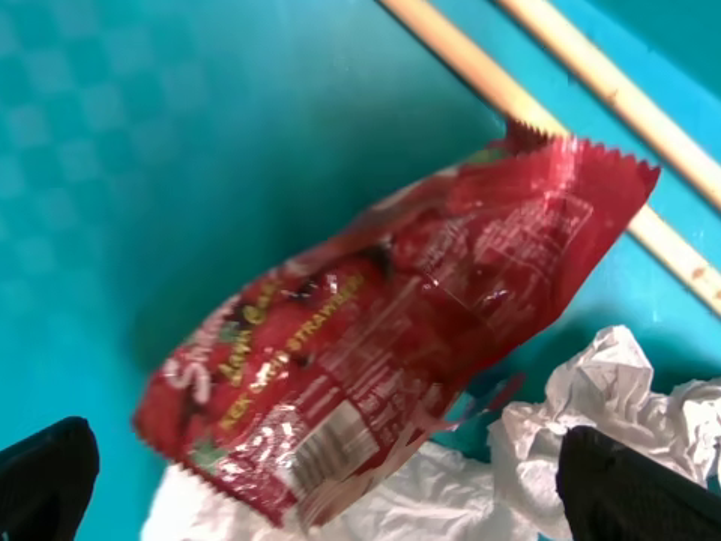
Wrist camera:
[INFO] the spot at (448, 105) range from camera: 12.8 centimetres
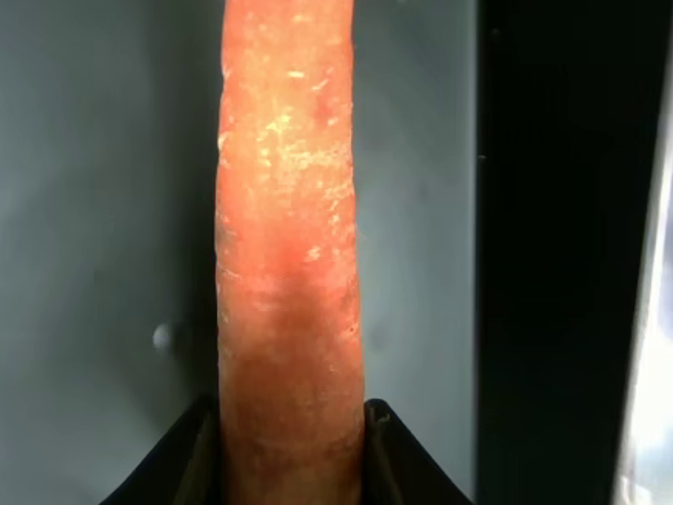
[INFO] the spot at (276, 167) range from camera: 7.5 centimetres
